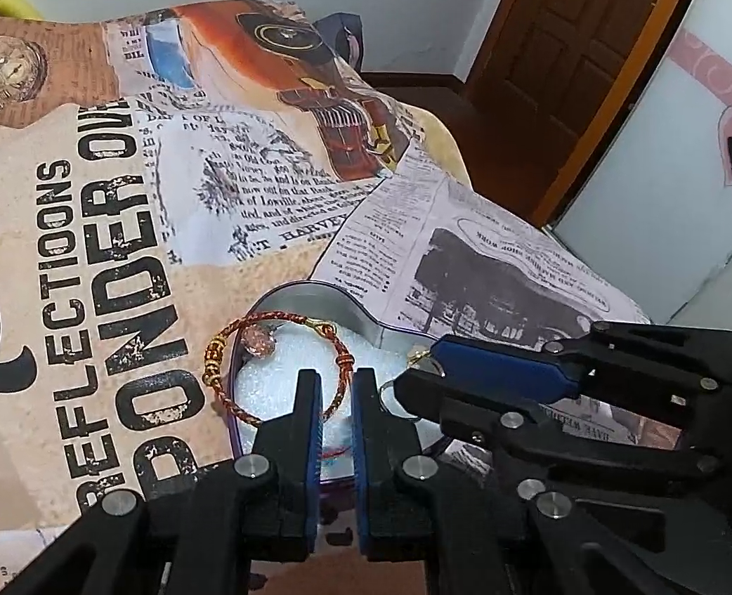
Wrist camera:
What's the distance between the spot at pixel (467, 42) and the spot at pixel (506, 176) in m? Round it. 0.8
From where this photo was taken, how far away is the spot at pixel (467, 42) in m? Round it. 1.9
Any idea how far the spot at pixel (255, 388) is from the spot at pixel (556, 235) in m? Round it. 1.3
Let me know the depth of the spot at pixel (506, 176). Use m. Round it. 1.7
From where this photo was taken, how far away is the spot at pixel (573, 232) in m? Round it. 1.2
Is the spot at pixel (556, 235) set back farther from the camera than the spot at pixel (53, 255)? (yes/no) Yes.
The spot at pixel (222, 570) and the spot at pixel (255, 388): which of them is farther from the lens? spot at pixel (255, 388)
